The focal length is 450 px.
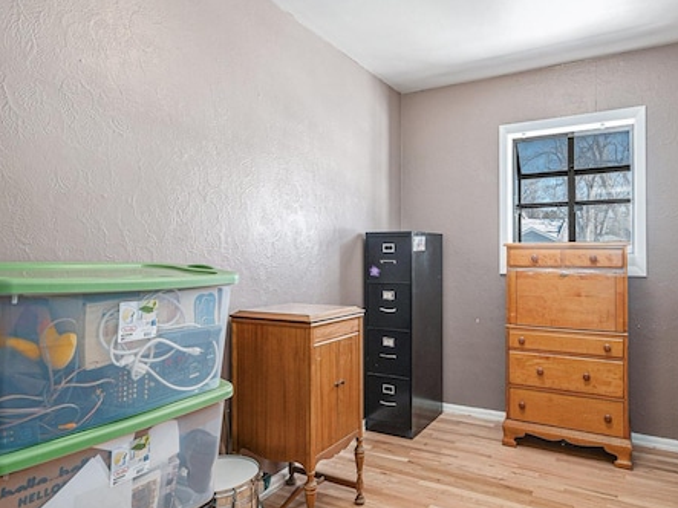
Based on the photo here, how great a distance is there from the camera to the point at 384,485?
2.39m

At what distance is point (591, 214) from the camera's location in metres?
3.12

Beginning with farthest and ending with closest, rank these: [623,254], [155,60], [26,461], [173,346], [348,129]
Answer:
[348,129] > [623,254] > [155,60] > [173,346] > [26,461]

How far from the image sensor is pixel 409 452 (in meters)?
2.80

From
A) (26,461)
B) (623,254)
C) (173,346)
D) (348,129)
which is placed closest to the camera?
(26,461)

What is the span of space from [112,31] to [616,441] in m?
3.28

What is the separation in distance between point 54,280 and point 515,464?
256cm

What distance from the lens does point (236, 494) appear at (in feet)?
5.73

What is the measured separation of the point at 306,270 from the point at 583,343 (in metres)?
1.78

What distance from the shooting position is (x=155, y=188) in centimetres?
194

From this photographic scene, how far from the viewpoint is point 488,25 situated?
2662 millimetres

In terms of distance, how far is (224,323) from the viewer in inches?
61.5

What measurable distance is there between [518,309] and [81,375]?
8.16ft

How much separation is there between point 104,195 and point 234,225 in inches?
24.7

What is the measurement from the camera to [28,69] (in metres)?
1.56

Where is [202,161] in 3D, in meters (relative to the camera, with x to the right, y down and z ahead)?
(-0.61, -0.42, 2.12)

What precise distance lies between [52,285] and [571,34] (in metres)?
3.03

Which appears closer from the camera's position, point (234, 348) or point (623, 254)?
point (234, 348)

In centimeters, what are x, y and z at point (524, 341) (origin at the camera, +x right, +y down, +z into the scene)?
(122, 58, 283)

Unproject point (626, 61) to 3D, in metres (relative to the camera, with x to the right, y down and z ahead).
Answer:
(1.97, -1.31, 2.93)

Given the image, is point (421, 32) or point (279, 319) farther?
point (421, 32)

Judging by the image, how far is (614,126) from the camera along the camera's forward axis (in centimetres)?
302

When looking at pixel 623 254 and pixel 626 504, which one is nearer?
pixel 626 504
